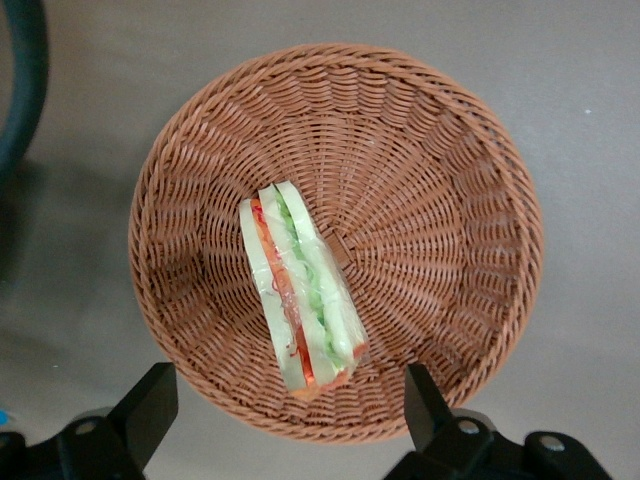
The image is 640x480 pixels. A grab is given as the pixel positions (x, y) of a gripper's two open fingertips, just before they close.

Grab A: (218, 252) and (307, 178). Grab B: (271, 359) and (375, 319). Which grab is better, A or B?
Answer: B

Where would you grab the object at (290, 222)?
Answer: [[264, 368], [377, 300]]

